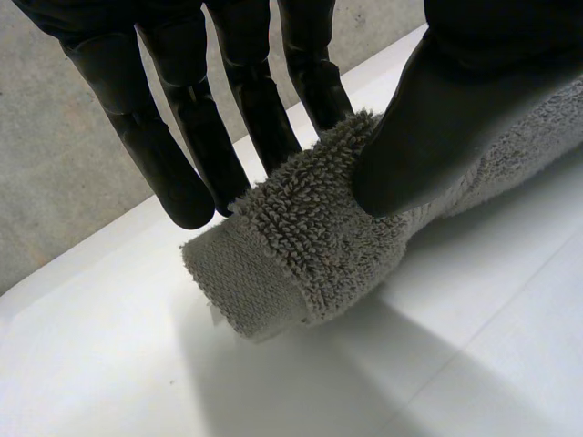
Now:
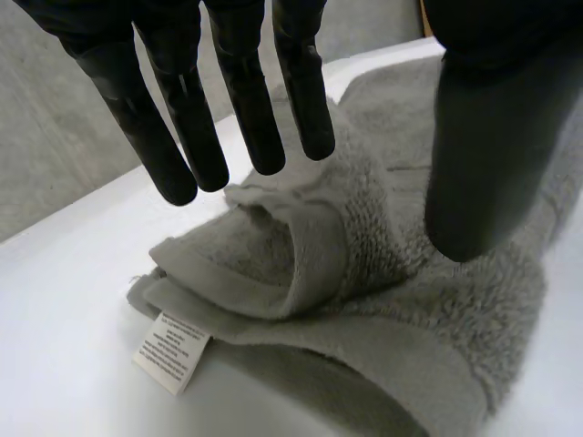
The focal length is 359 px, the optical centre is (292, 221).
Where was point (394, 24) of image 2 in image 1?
out of view
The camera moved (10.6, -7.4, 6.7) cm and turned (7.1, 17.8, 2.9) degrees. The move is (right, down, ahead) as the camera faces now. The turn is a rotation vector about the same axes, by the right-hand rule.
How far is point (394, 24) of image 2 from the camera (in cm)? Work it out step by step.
In image 1: out of view, so can't triangulate
Depth: about 115.0 cm
